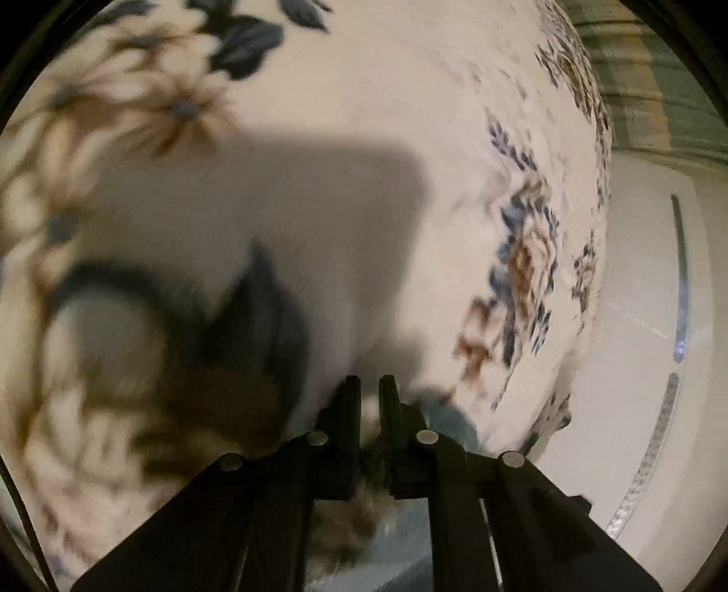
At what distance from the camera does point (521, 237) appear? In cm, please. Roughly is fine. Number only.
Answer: 18
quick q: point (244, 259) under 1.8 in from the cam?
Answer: no
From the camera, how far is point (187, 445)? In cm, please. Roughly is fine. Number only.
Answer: 7
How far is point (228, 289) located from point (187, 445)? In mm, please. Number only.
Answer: 54
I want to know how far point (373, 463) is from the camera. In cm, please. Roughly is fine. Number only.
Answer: 12
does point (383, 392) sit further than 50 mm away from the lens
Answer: yes
